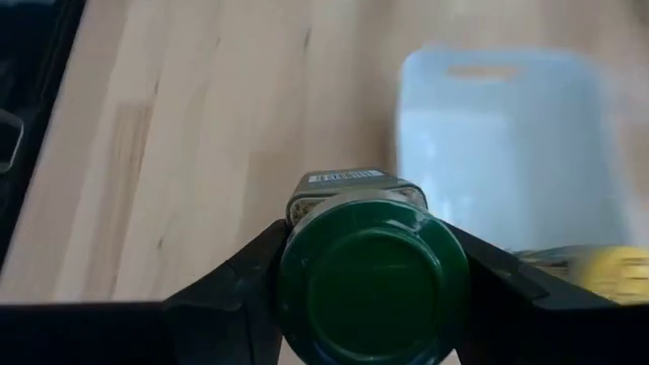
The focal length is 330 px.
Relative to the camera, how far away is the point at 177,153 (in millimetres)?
293

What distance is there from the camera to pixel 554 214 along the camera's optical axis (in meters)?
0.260

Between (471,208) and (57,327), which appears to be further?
(471,208)

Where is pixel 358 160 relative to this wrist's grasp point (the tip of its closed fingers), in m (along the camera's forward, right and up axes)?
(0.184, 0.021, 0.036)

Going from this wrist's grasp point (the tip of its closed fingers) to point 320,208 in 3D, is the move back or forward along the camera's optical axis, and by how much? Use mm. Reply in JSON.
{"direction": "back", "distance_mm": 29}

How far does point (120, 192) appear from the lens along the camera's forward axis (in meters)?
0.282

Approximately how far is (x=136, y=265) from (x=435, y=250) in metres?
0.267

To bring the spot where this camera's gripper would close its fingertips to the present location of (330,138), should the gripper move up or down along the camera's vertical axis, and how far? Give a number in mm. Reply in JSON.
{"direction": "up", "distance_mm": 57}

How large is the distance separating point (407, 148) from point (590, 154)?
13.0 cm

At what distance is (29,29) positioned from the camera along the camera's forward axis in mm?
324

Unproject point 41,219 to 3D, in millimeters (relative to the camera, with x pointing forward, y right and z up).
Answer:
(276, -239, -33)

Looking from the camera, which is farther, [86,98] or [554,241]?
[86,98]

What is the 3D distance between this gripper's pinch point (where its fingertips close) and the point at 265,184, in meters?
0.187

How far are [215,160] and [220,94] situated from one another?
66 millimetres

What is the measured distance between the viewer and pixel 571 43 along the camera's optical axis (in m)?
0.332

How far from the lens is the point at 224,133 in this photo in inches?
11.76

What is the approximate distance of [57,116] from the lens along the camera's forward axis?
30.2 centimetres

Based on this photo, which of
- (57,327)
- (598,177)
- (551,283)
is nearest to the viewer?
(57,327)

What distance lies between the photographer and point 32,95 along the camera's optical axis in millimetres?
304

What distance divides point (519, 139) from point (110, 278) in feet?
1.212

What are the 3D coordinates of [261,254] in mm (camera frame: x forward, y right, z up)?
(77, -15, -17)

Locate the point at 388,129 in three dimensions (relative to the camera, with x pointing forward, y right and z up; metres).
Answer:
(0.302, 0.060, 0.047)

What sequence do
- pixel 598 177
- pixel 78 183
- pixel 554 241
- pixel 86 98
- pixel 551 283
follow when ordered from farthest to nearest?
pixel 86 98, pixel 78 183, pixel 554 241, pixel 598 177, pixel 551 283

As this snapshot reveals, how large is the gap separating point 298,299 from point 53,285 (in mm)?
288

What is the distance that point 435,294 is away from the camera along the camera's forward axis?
2.83 inches

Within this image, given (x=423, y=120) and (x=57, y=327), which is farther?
(x=423, y=120)

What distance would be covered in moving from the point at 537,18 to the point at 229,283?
414 millimetres
